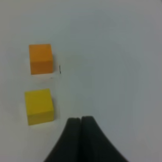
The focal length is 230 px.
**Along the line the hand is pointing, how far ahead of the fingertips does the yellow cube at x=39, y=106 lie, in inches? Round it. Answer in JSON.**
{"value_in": 8}

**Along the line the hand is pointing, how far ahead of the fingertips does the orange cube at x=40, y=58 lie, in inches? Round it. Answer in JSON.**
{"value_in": 12}

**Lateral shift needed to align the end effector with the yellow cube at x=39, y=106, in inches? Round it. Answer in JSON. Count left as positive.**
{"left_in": 2}

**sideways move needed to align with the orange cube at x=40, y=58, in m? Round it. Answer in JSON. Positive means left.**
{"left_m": 0.05}

